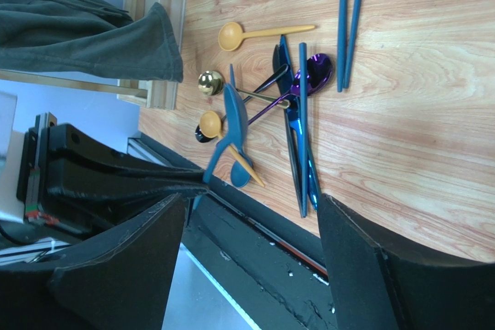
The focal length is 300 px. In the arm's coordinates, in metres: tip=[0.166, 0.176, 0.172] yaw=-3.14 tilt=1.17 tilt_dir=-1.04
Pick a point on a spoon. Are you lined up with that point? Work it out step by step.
Spoon: at (233, 35)
Going straight down, the gripper lands at: (397, 187)
Offset right in the image ≈ -0.224 m
Offset up in the image ≈ 0.213 m
Image right, in the arm's axes = (cos(yaw), sin(yaw)) = (cos(-3.14), sin(-3.14)) = (-1.000, -0.002)
Image up, in the arm's axes = (-sin(yaw), cos(yaw)) = (0.002, -1.000)
Move = offset right × image right + offset up × image up = -0.224 × (-1.000, -0.002) + 0.213 × (0.002, -1.000) = (0.224, -0.213) m
New position = tip + move = (0.166, 0.176) + (0.224, -0.213) = (0.390, -0.037) m
Length of the move = √(0.224² + (-0.213)²) = 0.309 m
Lined up (within 0.02 m)? 0.309 ≥ 0.02, so no
